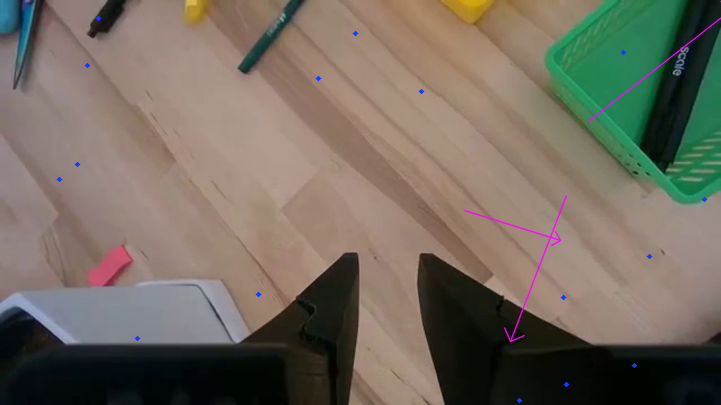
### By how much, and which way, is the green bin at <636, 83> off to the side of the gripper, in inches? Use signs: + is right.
+7.0

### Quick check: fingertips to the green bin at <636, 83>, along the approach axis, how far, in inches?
6.3

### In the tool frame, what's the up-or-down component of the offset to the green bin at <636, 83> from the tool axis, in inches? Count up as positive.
+1.8

